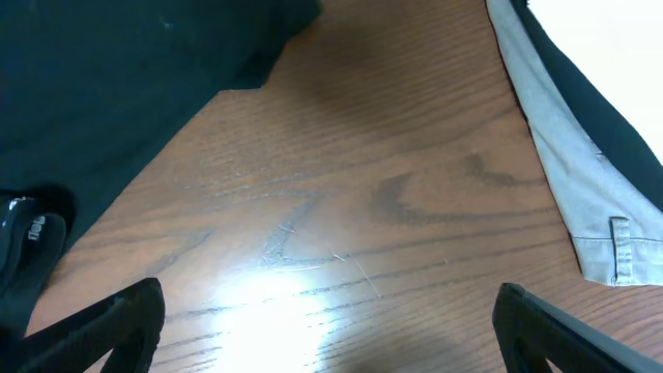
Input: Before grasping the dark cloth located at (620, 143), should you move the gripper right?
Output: Yes.
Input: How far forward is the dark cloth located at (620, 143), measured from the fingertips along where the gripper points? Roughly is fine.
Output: Around 151 mm.
